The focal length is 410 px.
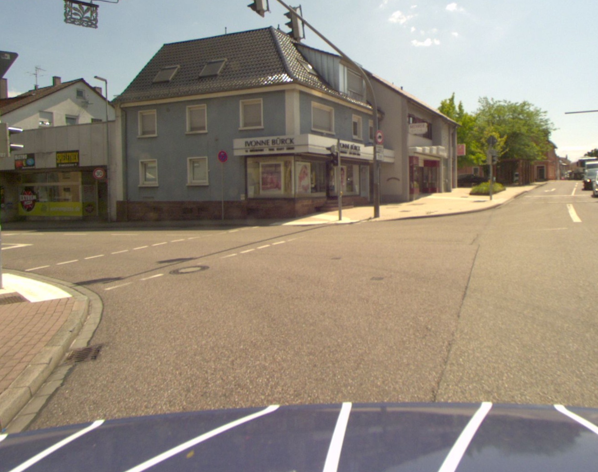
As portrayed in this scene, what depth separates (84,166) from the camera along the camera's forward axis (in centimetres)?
2599

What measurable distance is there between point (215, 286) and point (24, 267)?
6.74 meters

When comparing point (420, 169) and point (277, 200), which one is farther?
point (420, 169)

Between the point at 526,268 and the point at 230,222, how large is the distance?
15.2 meters

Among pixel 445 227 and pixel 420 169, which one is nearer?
pixel 445 227

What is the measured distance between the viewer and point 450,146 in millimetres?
33245

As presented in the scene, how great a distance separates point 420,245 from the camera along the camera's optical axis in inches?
430

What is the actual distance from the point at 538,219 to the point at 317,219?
9.38 m

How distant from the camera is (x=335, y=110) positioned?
72.9ft

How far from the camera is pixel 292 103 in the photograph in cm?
1916

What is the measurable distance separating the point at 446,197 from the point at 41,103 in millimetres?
30802

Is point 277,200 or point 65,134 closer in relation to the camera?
point 277,200

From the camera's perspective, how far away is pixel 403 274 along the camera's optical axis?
764cm

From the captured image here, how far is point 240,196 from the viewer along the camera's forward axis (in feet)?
69.1

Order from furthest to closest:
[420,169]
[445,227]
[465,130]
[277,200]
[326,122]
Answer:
[465,130] → [420,169] → [326,122] → [277,200] → [445,227]

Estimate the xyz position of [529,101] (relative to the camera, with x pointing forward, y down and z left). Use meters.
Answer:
(42.41, -15.00, -25.97)

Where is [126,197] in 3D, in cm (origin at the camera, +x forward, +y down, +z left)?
(2451, -224, 951)

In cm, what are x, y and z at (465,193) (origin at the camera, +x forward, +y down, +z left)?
(3133, -335, -1336)

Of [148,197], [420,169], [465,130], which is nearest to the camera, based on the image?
[148,197]

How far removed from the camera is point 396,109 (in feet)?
86.3

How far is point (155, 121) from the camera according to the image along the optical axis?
2320cm

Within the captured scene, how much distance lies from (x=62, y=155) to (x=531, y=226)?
2629cm

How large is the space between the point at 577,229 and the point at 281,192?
12931 millimetres
